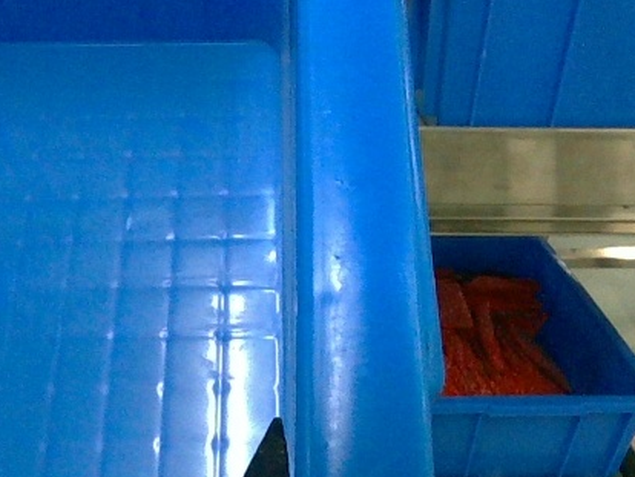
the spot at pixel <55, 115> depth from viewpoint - 11.1 inches.
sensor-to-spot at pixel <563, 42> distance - 20.2 inches.
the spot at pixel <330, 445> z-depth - 2.8 inches.
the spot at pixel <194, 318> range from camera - 9.6 inches.
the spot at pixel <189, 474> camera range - 8.4 inches.
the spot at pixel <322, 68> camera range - 3.7 inches.
